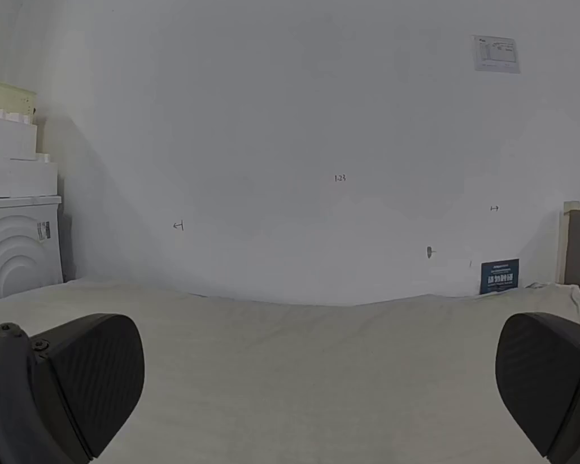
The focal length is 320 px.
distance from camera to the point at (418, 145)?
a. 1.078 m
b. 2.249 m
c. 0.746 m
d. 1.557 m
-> a
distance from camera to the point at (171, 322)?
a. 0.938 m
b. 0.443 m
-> a
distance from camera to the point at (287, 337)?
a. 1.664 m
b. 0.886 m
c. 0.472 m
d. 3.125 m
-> b
